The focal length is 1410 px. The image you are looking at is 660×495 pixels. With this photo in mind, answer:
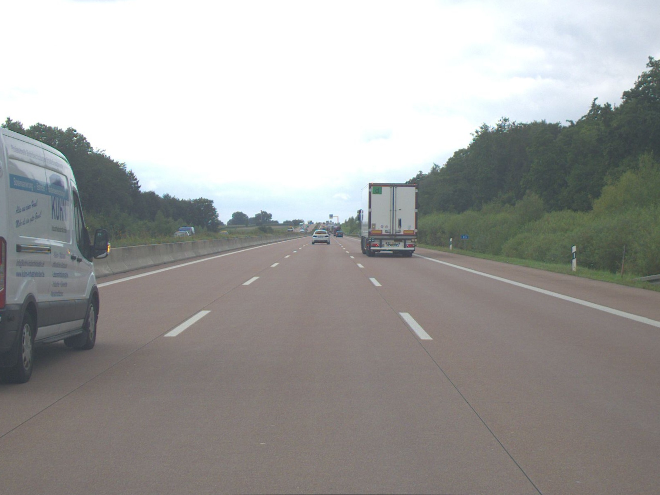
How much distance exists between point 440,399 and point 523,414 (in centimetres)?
121

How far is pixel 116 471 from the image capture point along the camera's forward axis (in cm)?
890

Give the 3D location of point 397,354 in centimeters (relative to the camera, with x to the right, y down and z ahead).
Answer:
(83, 129, 1721)

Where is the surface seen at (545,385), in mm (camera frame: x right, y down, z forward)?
(2133, 1352, 13983)

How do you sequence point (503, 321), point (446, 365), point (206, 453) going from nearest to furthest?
point (206, 453)
point (446, 365)
point (503, 321)

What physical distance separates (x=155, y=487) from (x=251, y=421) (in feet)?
9.16

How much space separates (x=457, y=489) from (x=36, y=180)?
21.8 feet

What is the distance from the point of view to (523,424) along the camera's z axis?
36.5ft

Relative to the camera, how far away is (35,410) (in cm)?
1175

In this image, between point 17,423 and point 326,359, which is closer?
point 17,423

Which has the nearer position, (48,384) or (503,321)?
(48,384)

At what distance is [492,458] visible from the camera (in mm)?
9550

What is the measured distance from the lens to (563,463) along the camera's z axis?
9.30 metres

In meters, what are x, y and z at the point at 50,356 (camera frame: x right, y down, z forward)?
(-2.87, 1.11, 14.57)

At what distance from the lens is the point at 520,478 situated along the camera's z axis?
8780 mm

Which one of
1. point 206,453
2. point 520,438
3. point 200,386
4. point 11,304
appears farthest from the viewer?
point 200,386

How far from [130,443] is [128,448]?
20cm

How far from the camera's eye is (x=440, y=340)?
758 inches

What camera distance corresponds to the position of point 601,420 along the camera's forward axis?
11394mm

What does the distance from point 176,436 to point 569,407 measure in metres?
3.70

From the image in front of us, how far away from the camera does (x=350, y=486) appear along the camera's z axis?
8397 mm

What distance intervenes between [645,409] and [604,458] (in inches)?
108

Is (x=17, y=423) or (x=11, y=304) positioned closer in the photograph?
(x=17, y=423)
